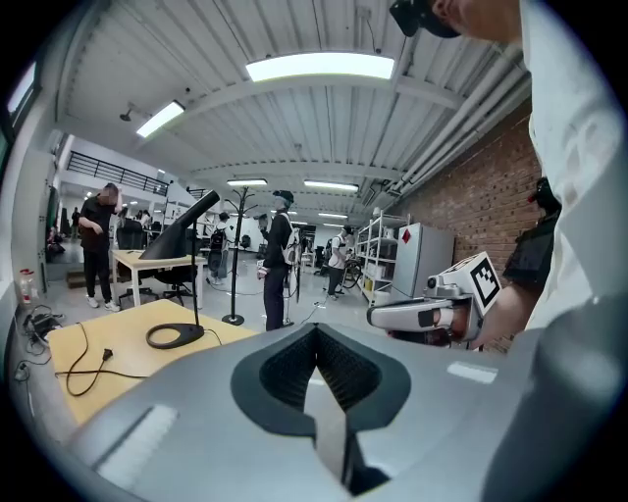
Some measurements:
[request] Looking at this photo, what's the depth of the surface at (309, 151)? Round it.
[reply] 259 centimetres
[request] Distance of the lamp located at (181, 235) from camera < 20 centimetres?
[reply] nope
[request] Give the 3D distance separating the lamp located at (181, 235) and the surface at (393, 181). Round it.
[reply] 364 centimetres
